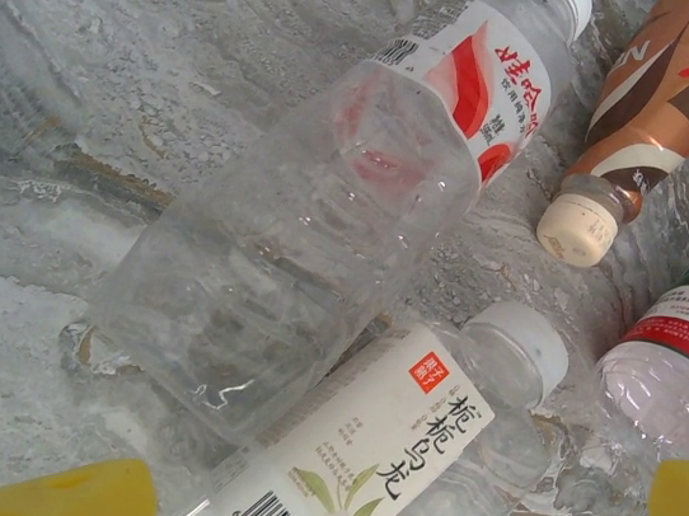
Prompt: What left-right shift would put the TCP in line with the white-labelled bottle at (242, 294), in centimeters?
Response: Left: 3.9 centimeters

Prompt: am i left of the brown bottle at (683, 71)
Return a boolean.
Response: True

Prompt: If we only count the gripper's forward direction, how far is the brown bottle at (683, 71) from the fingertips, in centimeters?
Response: Roughly 17.1 centimeters

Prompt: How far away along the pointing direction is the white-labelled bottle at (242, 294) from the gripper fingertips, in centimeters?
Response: Roughly 4.3 centimeters

